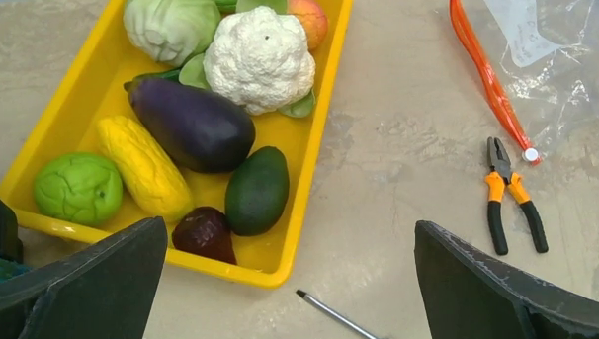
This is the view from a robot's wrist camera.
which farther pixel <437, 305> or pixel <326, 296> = pixel <326, 296>
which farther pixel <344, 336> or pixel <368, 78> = pixel <368, 78>
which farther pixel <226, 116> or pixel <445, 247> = pixel <226, 116>
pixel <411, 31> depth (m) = 0.574
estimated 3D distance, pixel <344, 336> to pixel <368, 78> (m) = 0.301
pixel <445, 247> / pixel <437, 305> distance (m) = 0.019
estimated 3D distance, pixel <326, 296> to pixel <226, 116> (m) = 0.197
